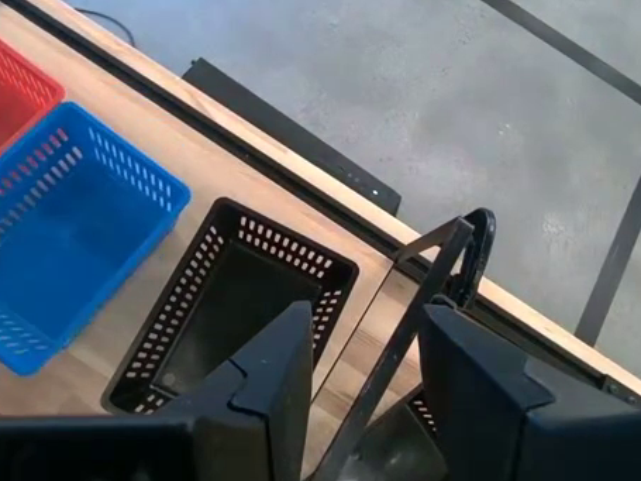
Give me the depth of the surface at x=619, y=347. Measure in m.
Close to 1.392 metres.

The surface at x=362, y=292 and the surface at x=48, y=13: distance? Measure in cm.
Close to 37.6 centimetres.

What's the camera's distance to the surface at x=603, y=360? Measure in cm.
Its depth is about 43.2 centimetres.

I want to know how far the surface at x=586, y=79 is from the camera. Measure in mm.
Estimated at 1626 millimetres.

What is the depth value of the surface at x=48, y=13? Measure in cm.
The camera is 40.8 centimetres from the surface at x=48, y=13.

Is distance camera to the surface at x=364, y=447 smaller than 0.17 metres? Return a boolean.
False

